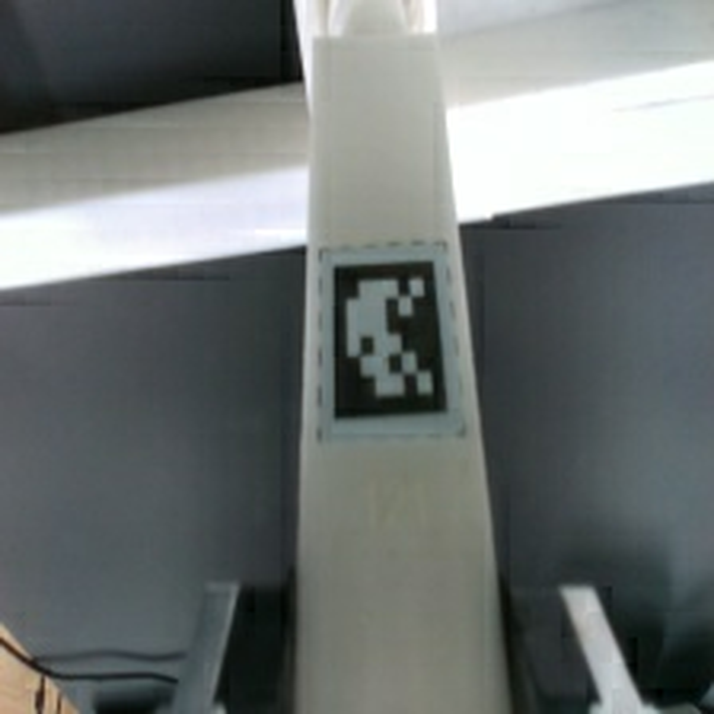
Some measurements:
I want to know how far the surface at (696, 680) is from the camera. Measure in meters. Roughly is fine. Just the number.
0.45
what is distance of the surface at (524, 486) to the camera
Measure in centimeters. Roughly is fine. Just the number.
32
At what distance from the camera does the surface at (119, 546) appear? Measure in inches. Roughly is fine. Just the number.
14
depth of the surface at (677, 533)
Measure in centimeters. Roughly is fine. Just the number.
34
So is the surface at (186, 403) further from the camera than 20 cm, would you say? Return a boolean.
true
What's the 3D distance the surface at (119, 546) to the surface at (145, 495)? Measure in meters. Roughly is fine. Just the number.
0.05
